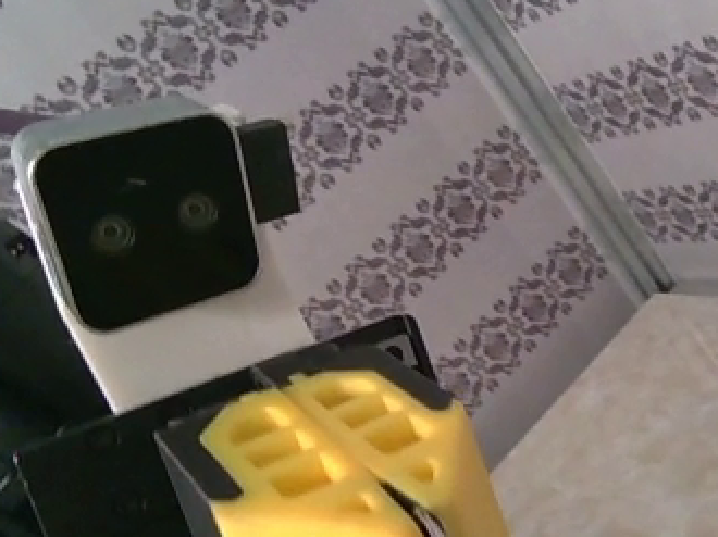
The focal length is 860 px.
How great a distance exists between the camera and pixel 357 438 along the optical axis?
160 millimetres

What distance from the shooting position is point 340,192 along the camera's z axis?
2.690 feet

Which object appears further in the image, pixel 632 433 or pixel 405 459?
pixel 632 433

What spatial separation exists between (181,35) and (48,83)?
0.373 feet

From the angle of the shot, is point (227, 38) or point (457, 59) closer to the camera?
point (227, 38)

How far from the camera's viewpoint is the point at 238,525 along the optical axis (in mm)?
142

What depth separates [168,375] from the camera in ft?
0.67

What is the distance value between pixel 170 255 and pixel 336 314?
2.044 feet

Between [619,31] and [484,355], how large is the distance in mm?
342

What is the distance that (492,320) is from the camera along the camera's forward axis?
0.88m

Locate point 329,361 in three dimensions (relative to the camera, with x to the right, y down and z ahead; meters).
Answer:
(-0.006, 0.021, 0.194)

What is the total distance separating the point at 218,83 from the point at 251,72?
0.03 meters

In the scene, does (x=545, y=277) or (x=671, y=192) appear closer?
(x=671, y=192)

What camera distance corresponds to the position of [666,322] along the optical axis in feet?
2.69

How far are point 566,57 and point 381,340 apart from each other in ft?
2.10

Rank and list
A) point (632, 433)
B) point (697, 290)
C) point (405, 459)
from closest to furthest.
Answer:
point (405, 459) < point (632, 433) < point (697, 290)

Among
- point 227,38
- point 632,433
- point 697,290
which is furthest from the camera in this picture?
point 697,290

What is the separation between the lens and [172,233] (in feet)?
0.65

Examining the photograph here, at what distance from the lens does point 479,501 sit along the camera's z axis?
15.0 cm

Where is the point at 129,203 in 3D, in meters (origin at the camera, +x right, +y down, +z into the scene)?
(-0.048, -0.013, 0.191)

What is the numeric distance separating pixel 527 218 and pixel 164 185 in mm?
727

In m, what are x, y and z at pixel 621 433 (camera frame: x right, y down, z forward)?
(0.230, 0.145, 0.722)

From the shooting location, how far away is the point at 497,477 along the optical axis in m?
0.80
